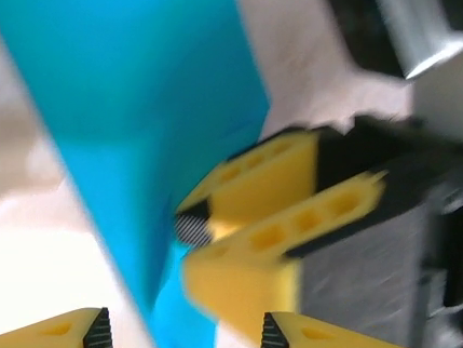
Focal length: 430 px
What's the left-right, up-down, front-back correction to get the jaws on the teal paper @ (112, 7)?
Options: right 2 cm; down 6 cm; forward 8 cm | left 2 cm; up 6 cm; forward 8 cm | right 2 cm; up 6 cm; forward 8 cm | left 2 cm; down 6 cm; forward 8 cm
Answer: left 2 cm; up 6 cm; forward 8 cm
